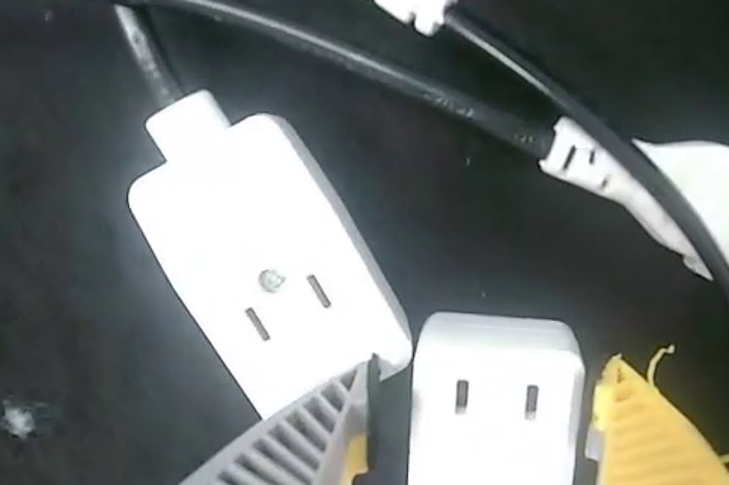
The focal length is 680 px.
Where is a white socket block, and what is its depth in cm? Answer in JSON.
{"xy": [496, 386], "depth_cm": 11.7}
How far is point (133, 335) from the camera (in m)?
0.135
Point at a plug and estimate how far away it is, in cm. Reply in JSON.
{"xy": [262, 253], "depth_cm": 11.6}
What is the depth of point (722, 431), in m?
0.134
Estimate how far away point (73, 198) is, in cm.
12.9
